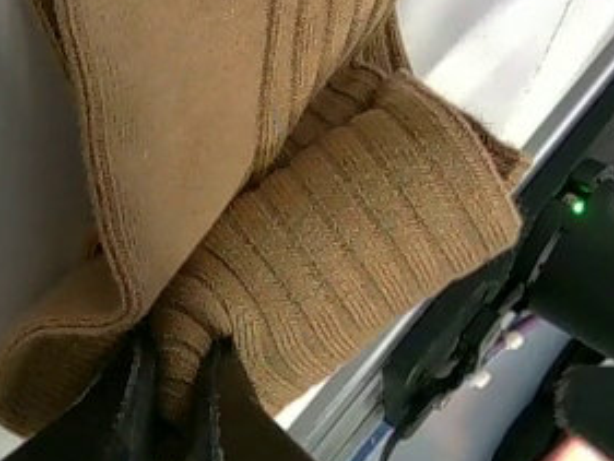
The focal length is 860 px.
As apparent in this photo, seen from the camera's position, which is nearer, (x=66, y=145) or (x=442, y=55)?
(x=66, y=145)

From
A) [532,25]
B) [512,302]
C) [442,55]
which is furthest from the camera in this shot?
[512,302]

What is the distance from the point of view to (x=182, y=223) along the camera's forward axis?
0.415ft

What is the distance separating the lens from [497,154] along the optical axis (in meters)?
0.155

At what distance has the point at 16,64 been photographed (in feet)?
0.338

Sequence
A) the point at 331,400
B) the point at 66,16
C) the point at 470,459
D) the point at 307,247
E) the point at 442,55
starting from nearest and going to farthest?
the point at 66,16 → the point at 307,247 → the point at 442,55 → the point at 331,400 → the point at 470,459

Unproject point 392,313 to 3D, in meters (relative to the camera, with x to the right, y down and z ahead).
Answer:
(0.015, 0.015, 0.152)

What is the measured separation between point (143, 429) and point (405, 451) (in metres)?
0.328

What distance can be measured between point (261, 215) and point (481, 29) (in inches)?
4.34

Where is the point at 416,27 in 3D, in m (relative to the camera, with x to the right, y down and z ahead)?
(0.024, -0.045, 0.192)

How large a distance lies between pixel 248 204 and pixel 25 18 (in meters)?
0.051

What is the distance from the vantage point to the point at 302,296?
14.1cm

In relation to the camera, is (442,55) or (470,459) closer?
(442,55)

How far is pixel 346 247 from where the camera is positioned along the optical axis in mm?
142

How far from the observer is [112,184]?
0.112 meters

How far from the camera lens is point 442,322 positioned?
31.3cm

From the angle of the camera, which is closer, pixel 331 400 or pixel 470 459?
pixel 331 400

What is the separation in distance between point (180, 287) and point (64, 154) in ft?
0.095

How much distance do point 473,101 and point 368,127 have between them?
0.364 ft

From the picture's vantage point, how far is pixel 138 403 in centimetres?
10.8

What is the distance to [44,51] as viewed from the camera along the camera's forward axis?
0.106m

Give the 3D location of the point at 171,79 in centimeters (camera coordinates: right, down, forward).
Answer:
(-1.8, -2.0, 11.3)

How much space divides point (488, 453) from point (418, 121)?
59.4 centimetres
